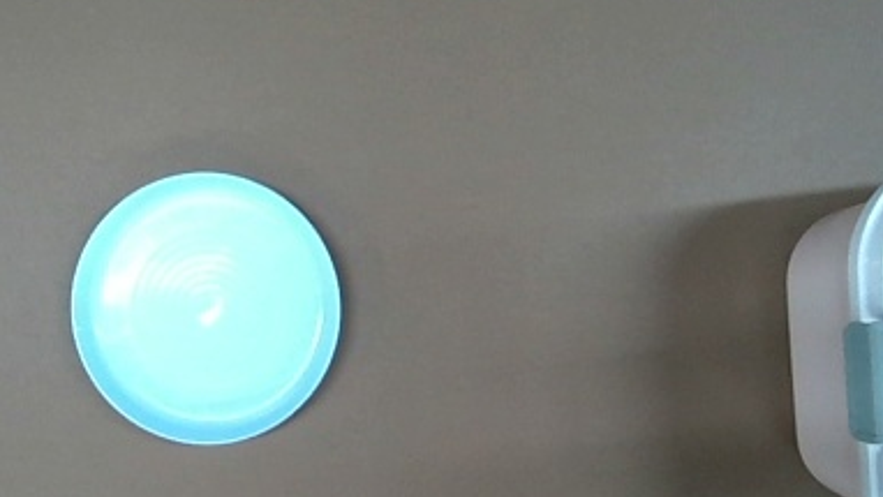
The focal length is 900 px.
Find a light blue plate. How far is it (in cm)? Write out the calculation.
Pixel: (204, 280)
Edges: (205, 172), (205, 444)
Apparent span = 444 - 172 = 272 px
True span ≈ 18.7 cm
Depth = focal length · true span / apparent span = 900 · 18.7 / 272 = 61.9 cm
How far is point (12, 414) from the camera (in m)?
0.64
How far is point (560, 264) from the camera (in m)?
0.62
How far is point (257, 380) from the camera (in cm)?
62.5
